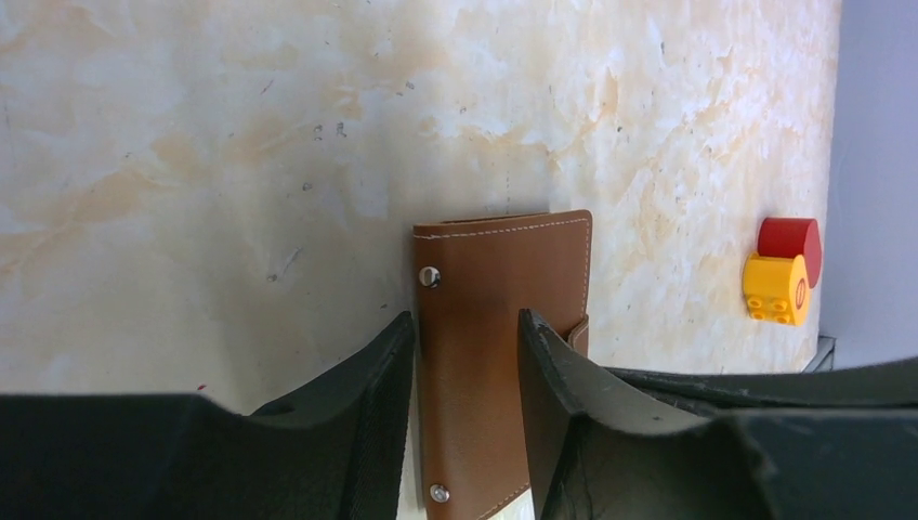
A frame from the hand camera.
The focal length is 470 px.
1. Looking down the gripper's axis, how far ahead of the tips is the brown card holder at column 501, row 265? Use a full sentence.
Projected onto the approach axis, the distance from the fingertips to the brown card holder at column 501, row 265 comes to 2.3 cm.
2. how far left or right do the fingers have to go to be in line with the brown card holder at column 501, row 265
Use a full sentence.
Relative to the jaws, the side-to-side position of the brown card holder at column 501, row 265 is 1.2 cm to the right.
